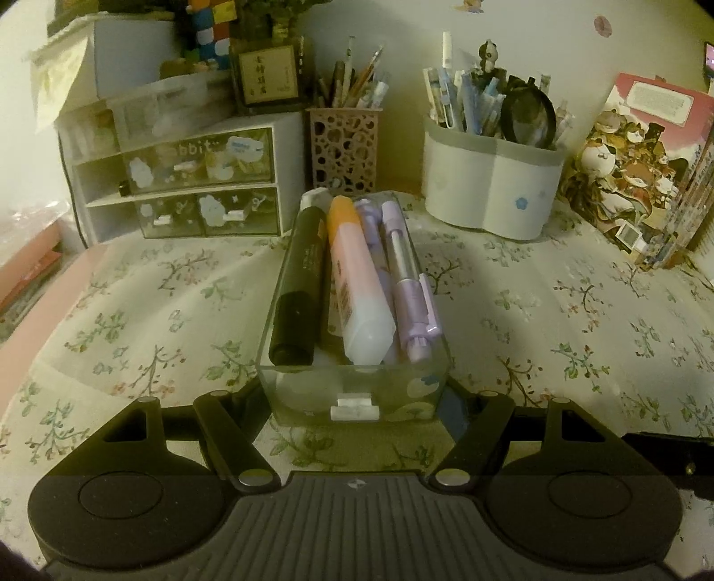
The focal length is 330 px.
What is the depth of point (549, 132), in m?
0.232
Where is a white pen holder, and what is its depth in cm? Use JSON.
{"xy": [488, 196], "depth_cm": 26.2}
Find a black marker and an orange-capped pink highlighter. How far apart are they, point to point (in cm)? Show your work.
Black marker: pixel (299, 286), depth ≈ 14.1 cm
Orange-capped pink highlighter: pixel (357, 277), depth ≈ 13.5 cm
Difference across the image ≈ 2.5 cm
Depth difference = 14.1 - 13.5 = 0.6 cm
Total distance = √(difference across the image² + depth difference²) = √(2.5² + 0.6²) = 2.6 cm
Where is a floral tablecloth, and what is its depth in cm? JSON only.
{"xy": [557, 322], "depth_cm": 19.5}
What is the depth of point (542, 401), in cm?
14.9
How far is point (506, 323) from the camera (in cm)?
19.5
